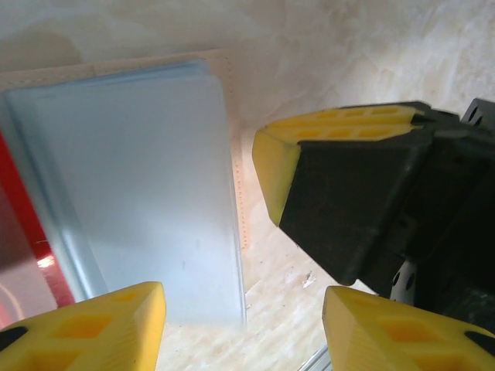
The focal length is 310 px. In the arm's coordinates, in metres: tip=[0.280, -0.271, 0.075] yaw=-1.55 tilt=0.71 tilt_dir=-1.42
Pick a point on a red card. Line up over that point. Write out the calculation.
Red card: at (19, 232)
Where the gripper would land: (165, 233)
Error right in the image ≈ -0.049 m
Error up in the image ≈ 0.017 m
Image right, in the arm's axes = (cos(yaw), sin(yaw)) = (cos(-1.55), sin(-1.55)) = (0.021, -1.000)
Image up, in the arm's axes = (-sin(yaw), cos(yaw)) = (1.000, 0.021)
Move = error right × image right + error up × image up = -0.049 × (0.021, -1.000) + 0.017 × (1.000, 0.021) = (0.016, 0.049) m
Target = tip + move = (0.280, -0.271) + (0.016, 0.049) = (0.296, -0.222) m
Distance to move = √(0.016² + 0.049²) = 0.052 m
Already lined up (within 0.02 m)? 0.052 ≥ 0.02, so no
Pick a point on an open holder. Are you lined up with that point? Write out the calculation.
Open holder: at (139, 193)
Where the gripper would land: (165, 233)
Error right in the image ≈ -0.009 m
Error up in the image ≈ 0.021 m
Image right, in the arm's axes = (cos(yaw), sin(yaw)) = (cos(-1.55), sin(-1.55)) = (0.021, -1.000)
Image up, in the arm's axes = (-sin(yaw), cos(yaw)) = (1.000, 0.021)
Move = error right × image right + error up × image up = -0.009 × (0.021, -1.000) + 0.021 × (1.000, 0.021) = (0.021, 0.009) m
Target = tip + move = (0.280, -0.271) + (0.021, 0.009) = (0.301, -0.262) m
Distance to move = √(0.021² + 0.009²) = 0.023 m
Lined up (within 0.02 m)? 0.023 ≥ 0.02, so no
